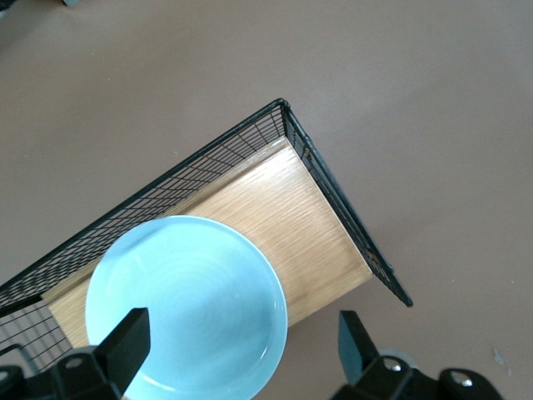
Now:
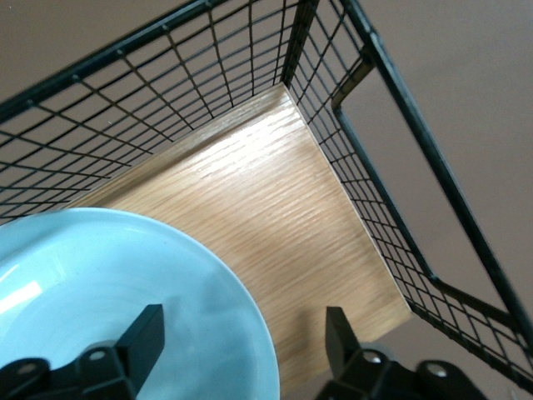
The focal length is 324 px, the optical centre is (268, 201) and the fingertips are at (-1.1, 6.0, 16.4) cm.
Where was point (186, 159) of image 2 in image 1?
[229, 184]
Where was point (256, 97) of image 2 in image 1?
[269, 144]
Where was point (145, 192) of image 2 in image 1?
[207, 205]
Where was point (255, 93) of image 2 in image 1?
[268, 143]
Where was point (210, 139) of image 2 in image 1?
[243, 172]
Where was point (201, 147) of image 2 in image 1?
[238, 176]
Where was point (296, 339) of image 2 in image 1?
[299, 290]
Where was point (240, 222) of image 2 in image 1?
[262, 220]
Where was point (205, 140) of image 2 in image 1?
[240, 172]
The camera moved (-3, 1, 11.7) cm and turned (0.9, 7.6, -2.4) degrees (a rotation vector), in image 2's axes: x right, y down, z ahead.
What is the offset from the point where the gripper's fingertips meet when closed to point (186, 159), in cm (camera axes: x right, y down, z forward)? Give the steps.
Same point in image 1: (229, 184)
Lens distortion: small
Corrected for the turn = (229, 184) rotated by (-0.9, -7.6, 2.4) degrees = (185, 186)
Parallax in y = 186 - 159 = 27 px
Pixels from centre = 186 - 201 = -15 px
Depth = (focal length × move down - pixels from centre × move ahead) / parallax = (324 × 1 - (-15) × 11.7) / 27 = (324 - (-175.5)) / 27 = 499.5 / 27 = 18.5 cm
Right of the camera = (x - centre x) × depth / focal length = (186 - 268) × 18.5 / 324 = -4.7 cm
Down from the camera = (y - centre y) × depth / focal length = (159 - 201) × 18.5 / 324 = -2.4 cm
Offset = (right, down, depth) - fingertips = (-4.7, -2.4, 18.5) - (-1.1, 6.0, 16.4) = (-3.6, -8.4, 2.1) cm
If I closed now, would that point be between the fingertips? no
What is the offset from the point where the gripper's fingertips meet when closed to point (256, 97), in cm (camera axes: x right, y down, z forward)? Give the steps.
Same point in image 1: (269, 144)
Lens distortion: small
Corrected for the turn = (269, 144) rotated by (-0.9, -7.6, 2.4) degrees = (228, 148)
Parallax in y = 148 - 97 = 51 px
Pixels from centre = 148 - 201 = -53 px
Depth = (focal length × move down - pixels from centre × move ahead) / parallax = (324 × 1 - (-53) × 11.7) / 51 = (324 - (-620.1)) / 51 = 944.1 / 51 = 18.5 cm
Right of the camera = (x - centre x) × depth / focal length = (256 - 268) × 18.5 / 324 = -0.7 cm
Down from the camera = (y - centre y) × depth / focal length = (97 - 201) × 18.5 / 324 = -5.9 cm
Offset = (right, down, depth) - fingertips = (-0.7, -5.9, 18.5) - (-1.1, 6.0, 16.4) = (0.4, -11.9, 2.1) cm
If I closed now, would that point be between the fingertips? no
